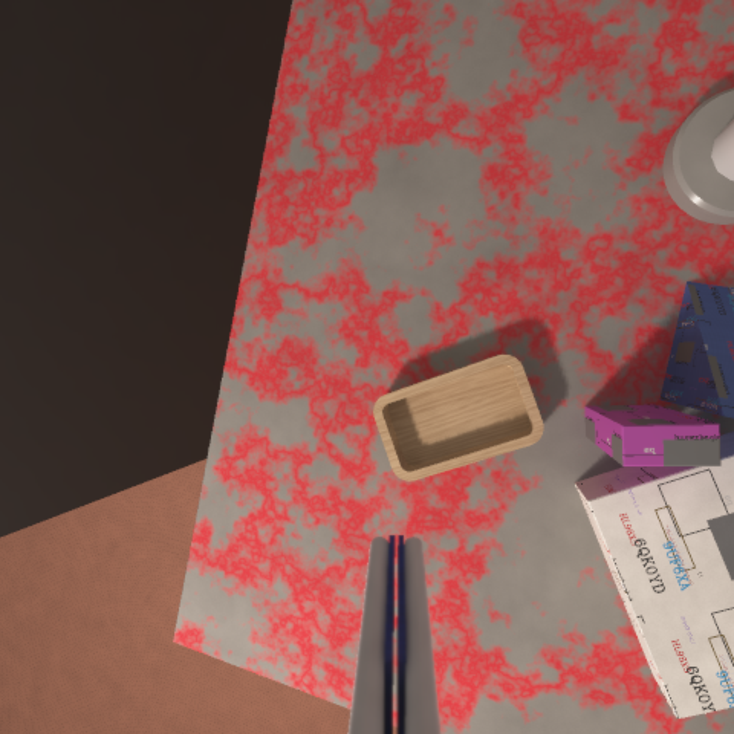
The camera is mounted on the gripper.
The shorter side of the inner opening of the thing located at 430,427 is 2.2 inches.
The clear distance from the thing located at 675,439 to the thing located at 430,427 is 1.4 inches.
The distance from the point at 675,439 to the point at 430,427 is 6.8 inches.
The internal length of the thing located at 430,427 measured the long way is 4.2 inches.
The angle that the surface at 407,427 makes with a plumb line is 90°.
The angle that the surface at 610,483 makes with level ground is 90°.
